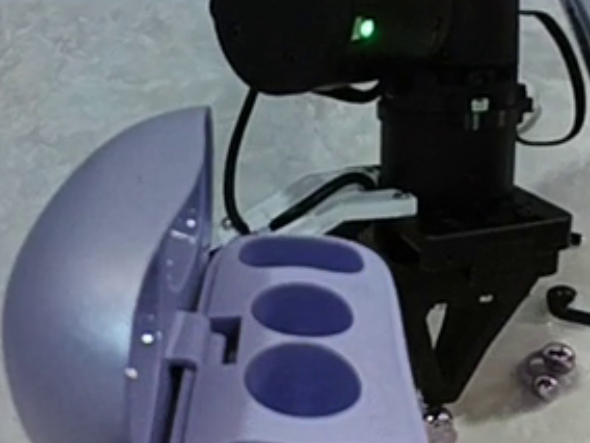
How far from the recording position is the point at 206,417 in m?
0.073

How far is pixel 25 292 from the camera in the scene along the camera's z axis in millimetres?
68

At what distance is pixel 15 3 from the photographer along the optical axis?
73.5 centimetres

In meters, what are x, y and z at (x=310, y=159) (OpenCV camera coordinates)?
(0.011, -0.043, 0.487)

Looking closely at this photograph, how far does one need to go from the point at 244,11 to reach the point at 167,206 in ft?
0.500

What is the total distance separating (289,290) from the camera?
0.318 feet

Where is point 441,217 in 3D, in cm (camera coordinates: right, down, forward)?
(5.5, -0.1, 26.4)

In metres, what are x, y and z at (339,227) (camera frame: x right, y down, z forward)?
(0.017, 0.002, 0.276)

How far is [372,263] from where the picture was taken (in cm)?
10.4

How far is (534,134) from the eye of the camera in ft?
1.608

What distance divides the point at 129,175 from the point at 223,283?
0.023 meters

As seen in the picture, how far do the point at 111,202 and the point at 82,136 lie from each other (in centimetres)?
47.4

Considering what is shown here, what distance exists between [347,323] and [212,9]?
160 mm

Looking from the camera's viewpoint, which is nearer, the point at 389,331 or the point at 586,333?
the point at 389,331

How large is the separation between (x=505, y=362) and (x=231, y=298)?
288 mm

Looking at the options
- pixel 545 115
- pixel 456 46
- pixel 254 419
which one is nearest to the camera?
pixel 254 419

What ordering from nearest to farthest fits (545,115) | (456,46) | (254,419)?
1. (254,419)
2. (456,46)
3. (545,115)

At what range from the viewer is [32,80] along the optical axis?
1.963ft

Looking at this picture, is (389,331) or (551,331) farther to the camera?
(551,331)

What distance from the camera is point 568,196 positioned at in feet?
1.437

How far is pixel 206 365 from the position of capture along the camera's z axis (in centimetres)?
8.2
